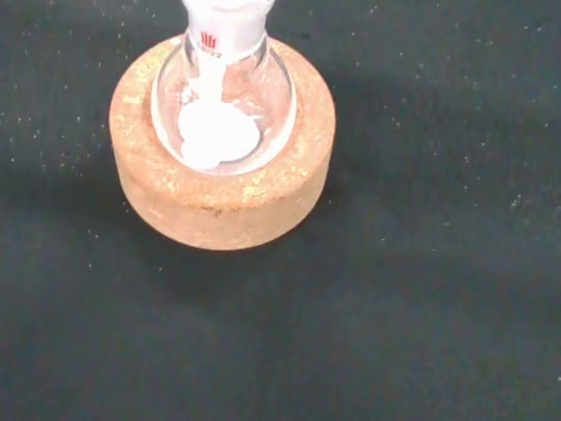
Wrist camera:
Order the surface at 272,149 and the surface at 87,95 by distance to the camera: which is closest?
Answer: The surface at 272,149
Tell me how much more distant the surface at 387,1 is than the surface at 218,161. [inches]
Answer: 3.6 inches
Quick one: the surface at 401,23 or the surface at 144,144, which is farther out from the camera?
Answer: The surface at 401,23
